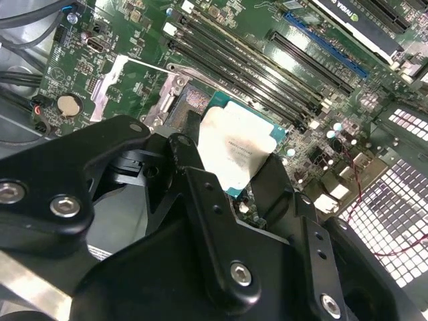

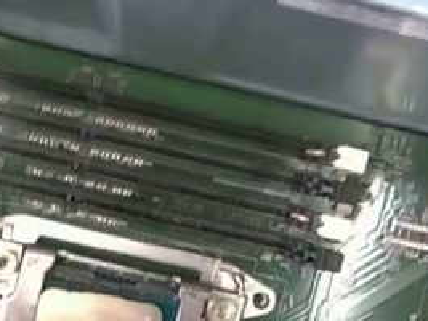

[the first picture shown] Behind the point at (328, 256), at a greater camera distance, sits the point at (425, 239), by 10 cm.
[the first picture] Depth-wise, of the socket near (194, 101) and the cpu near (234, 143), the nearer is the cpu.
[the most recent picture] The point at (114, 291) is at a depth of 20 cm.
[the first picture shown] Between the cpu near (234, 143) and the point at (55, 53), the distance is 19 cm.
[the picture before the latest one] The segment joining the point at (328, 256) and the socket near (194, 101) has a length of 19 cm.
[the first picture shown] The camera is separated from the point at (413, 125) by 22 cm.
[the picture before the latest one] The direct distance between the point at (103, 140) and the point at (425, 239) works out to 22 cm.
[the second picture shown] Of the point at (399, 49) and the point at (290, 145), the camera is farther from the point at (290, 145).
